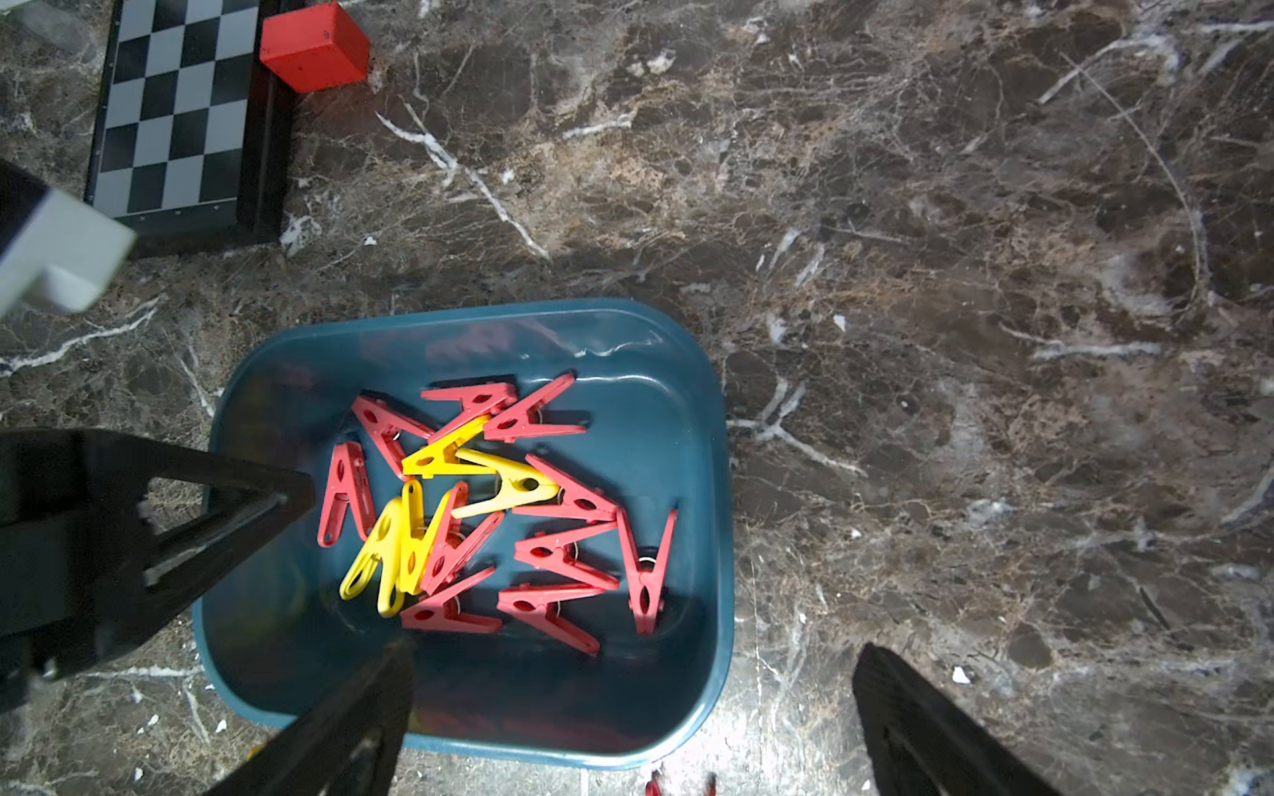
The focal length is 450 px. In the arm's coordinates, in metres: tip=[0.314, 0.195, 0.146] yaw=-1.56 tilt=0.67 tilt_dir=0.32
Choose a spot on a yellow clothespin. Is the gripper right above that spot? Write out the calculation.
Yellow clothespin: at (524, 485)
Where the gripper would land: (693, 565)
Gap right in the picture ≈ -0.088 m
Gap up in the picture ≈ 0.036 m
Picture right, in the arm's axes = (cos(yaw), sin(yaw)) = (cos(-1.56), sin(-1.56)) = (0.011, -1.000)
Picture up, in the arm's axes = (-sin(yaw), cos(yaw)) = (1.000, 0.011)
Move = gap right × picture right + gap up × picture up = -0.088 × (0.011, -1.000) + 0.036 × (1.000, 0.011) = (0.035, 0.088) m
Target = tip + move = (0.314, 0.195) + (0.035, 0.088) = (0.349, 0.283) m
Length of the move = √(0.035² + 0.088²) = 0.095 m
Lined up (within 0.02 m)? 0.095 ≥ 0.02, so no
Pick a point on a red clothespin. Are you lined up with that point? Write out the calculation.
Red clothespin: at (347, 473)
Where the gripper would land: (693, 565)
Gap right in the picture ≈ -0.197 m
Gap up in the picture ≈ 0.041 m
Picture right, in the arm's axes = (cos(yaw), sin(yaw)) = (cos(-1.56), sin(-1.56)) = (0.011, -1.000)
Picture up, in the arm's axes = (-sin(yaw), cos(yaw)) = (1.000, 0.011)
Move = gap right × picture right + gap up × picture up = -0.197 × (0.011, -1.000) + 0.041 × (1.000, 0.011) = (0.039, 0.197) m
Target = tip + move = (0.314, 0.195) + (0.039, 0.197) = (0.353, 0.392) m
Length of the move = √(0.039² + 0.197²) = 0.201 m
Lined up (within 0.02 m)? 0.201 ≥ 0.02, so no
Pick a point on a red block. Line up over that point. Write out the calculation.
Red block: at (316, 48)
Where the gripper would land: (693, 565)
Gap right in the picture ≈ -0.231 m
Gap up in the picture ≈ 0.293 m
Picture right, in the arm's axes = (cos(yaw), sin(yaw)) = (cos(-1.56), sin(-1.56)) = (0.011, -1.000)
Picture up, in the arm's axes = (-sin(yaw), cos(yaw)) = (1.000, 0.011)
Move = gap right × picture right + gap up × picture up = -0.231 × (0.011, -1.000) + 0.293 × (1.000, 0.011) = (0.290, 0.234) m
Target = tip + move = (0.314, 0.195) + (0.290, 0.234) = (0.604, 0.429) m
Length of the move = √(0.290² + 0.234²) = 0.373 m
Already lined up (within 0.02 m)? 0.373 ≥ 0.02, so no
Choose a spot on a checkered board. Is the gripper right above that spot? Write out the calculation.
Checkered board: at (188, 170)
Where the gripper would land: (693, 565)
Gap right in the picture ≈ -0.324 m
Gap up in the picture ≈ 0.227 m
Picture right, in the arm's axes = (cos(yaw), sin(yaw)) = (cos(-1.56), sin(-1.56)) = (0.011, -1.000)
Picture up, in the arm's axes = (-sin(yaw), cos(yaw)) = (1.000, 0.011)
Move = gap right × picture right + gap up × picture up = -0.324 × (0.011, -1.000) + 0.227 × (1.000, 0.011) = (0.223, 0.326) m
Target = tip + move = (0.314, 0.195) + (0.223, 0.326) = (0.537, 0.521) m
Length of the move = √(0.223² + 0.326²) = 0.395 m
Lined up (within 0.02 m)? 0.395 ≥ 0.02, so no
